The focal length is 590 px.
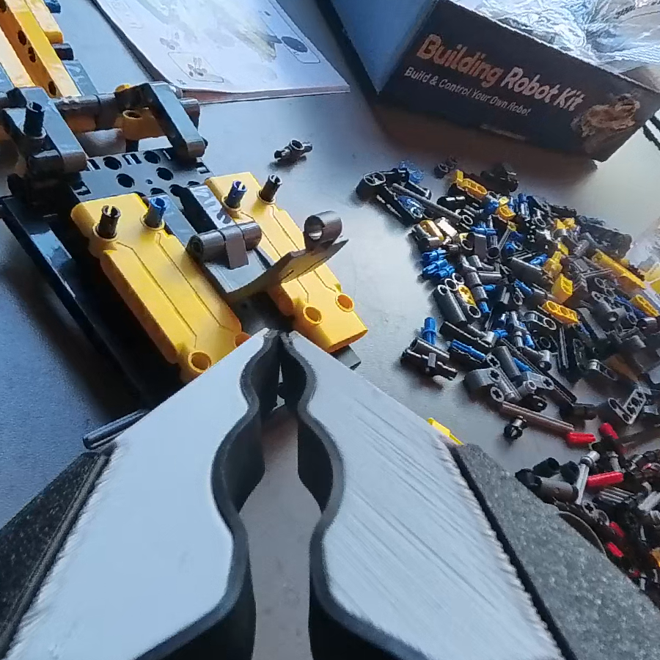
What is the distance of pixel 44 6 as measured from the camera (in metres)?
0.245

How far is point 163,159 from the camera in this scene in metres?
0.214

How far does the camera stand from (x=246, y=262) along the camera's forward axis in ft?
0.618

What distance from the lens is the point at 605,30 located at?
429 mm

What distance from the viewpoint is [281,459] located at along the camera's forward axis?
0.635ft

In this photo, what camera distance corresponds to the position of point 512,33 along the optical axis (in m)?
0.355

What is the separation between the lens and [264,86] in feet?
1.073

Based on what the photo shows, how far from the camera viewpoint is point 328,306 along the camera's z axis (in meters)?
0.200

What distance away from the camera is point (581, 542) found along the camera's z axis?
0.263 ft
